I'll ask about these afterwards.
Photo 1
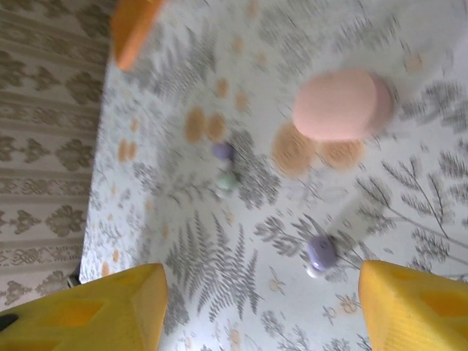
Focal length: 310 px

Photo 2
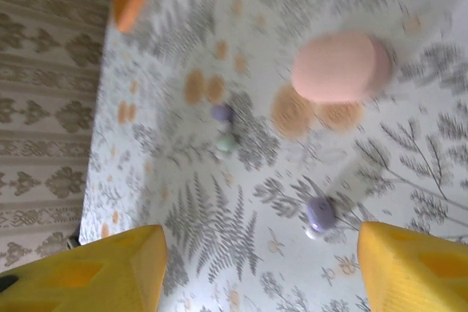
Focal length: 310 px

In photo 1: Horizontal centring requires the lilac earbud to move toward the left.
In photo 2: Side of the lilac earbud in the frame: right.
